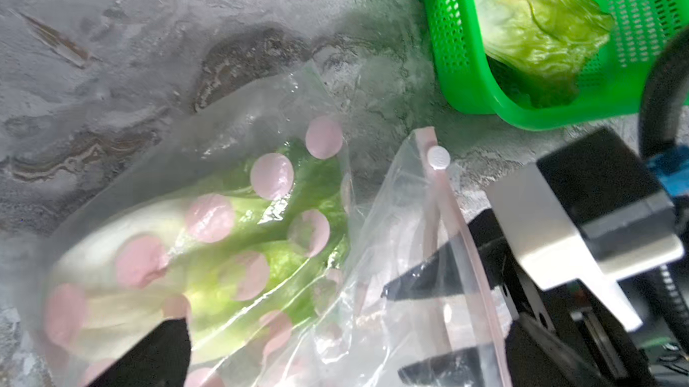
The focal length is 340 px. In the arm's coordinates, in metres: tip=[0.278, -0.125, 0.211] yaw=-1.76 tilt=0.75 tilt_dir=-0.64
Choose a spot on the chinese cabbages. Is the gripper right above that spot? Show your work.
Chinese cabbages: pixel (199, 266)
Where the gripper would land: (272, 271)
Gap right in the image ≈ -0.044 m
Gap up in the image ≈ 0.004 m
Image right, in the arm's axes = (cos(yaw), sin(yaw)) = (cos(-1.76), sin(-1.76)) = (-0.188, -0.982)
Image up, in the arm's axes = (-sin(yaw), cos(yaw)) = (0.982, -0.188)
Move = gap right × image right + gap up × image up = -0.044 × (-0.188, -0.982) + 0.004 × (0.982, -0.188) = (0.012, 0.042) m
Target = tip + move = (0.278, -0.125) + (0.012, 0.042) = (0.290, -0.083) m
Length of the move = √(0.012² + 0.042²) = 0.044 m
Lined up (within 0.02 m)? 0.044 ≥ 0.02, so no
